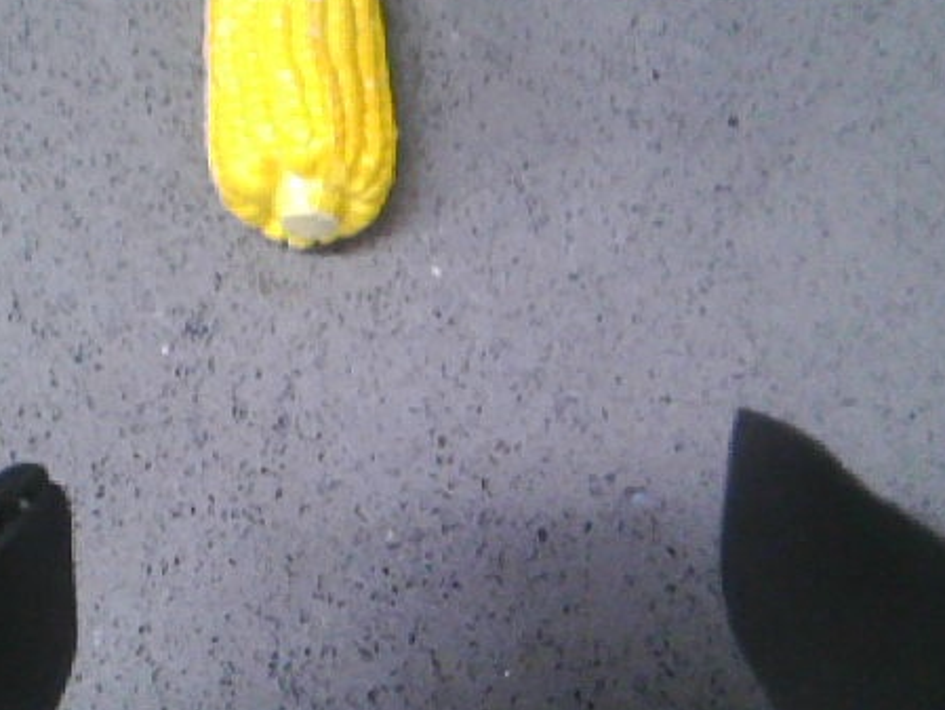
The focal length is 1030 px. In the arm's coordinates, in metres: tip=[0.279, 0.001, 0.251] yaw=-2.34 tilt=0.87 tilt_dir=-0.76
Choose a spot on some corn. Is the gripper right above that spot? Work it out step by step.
Corn: at (299, 135)
Spot straight below the gripper: (420, 690)
Error right in the image: about -0.026 m
Error up in the image: about 0.121 m
Image right, in the arm's axes = (cos(yaw), sin(yaw)) = (cos(-2.34), sin(-2.34)) = (-0.696, -0.718)
Image up, in the arm's axes = (-sin(yaw), cos(yaw)) = (0.718, -0.696)
Move = error right * image right + error up * image up = -0.026 * (-0.696, -0.718) + 0.121 * (0.718, -0.696) = (0.105, -0.066) m
Goal = tip + move = (0.279, 0.001) + (0.105, -0.066) = (0.384, -0.065) m
Distance to move = sqrt(0.105^2 + (-0.066)^2) = 0.124 m
Lined up (within 0.02 m)? 0.124 >= 0.02, so no
